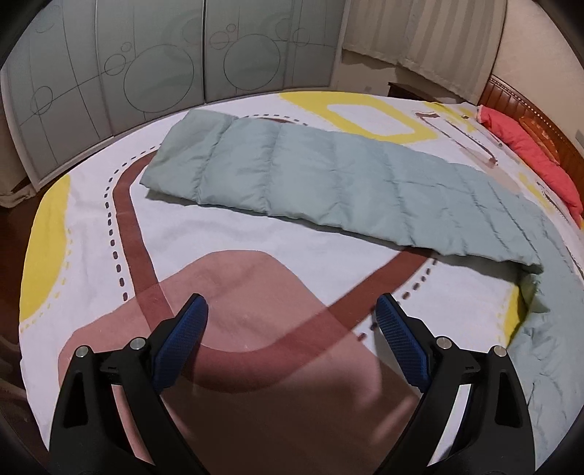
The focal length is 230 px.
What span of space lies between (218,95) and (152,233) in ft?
5.668

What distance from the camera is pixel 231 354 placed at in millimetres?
95

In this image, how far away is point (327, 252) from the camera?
5.42 inches

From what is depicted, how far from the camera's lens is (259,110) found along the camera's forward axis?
260mm

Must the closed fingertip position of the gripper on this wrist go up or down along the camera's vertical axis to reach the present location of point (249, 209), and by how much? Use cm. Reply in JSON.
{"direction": "up", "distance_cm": 5.3}

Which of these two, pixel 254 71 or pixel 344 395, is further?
pixel 254 71

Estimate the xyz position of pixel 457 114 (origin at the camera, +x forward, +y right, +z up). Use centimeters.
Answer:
(65.5, 69.5, 51.7)

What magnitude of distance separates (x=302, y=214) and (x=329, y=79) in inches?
96.37

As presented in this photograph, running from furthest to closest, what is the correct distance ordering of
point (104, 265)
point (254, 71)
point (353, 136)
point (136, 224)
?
point (254, 71) → point (353, 136) → point (136, 224) → point (104, 265)

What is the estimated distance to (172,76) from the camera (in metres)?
1.056

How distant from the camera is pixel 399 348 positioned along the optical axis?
8.1 centimetres

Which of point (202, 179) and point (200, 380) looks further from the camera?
point (202, 179)

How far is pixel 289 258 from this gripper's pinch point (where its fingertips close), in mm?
22

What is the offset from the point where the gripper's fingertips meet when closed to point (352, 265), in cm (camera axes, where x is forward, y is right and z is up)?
(0.3, 3.7, 1.8)

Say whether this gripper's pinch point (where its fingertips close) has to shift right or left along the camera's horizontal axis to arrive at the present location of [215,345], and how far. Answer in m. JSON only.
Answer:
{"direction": "left", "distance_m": 0.037}

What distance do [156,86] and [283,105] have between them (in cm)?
141.2

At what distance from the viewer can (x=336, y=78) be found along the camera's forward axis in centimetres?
192.1

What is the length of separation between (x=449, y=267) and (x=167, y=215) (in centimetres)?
21.1

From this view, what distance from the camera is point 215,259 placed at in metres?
0.126

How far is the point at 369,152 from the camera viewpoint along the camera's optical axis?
0.198 meters

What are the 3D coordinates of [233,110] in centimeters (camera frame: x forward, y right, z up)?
(25.7, -7.8, 16.7)

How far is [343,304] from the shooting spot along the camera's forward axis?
0.386 ft

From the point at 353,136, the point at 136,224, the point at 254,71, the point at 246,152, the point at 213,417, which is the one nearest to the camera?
the point at 213,417

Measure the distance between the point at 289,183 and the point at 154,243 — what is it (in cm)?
10.2

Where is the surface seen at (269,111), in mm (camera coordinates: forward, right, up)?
(259, -29, 161)

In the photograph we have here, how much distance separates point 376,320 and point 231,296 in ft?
0.262
